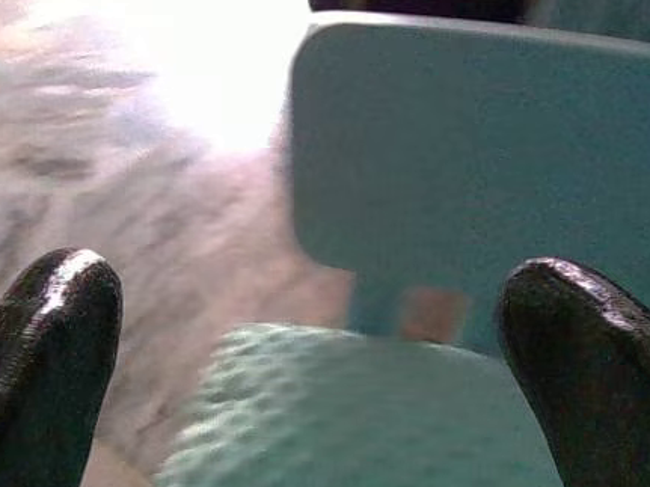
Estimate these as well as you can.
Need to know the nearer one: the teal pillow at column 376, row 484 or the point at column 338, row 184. the teal pillow at column 376, row 484
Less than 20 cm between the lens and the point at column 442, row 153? no
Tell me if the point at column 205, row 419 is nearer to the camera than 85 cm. yes
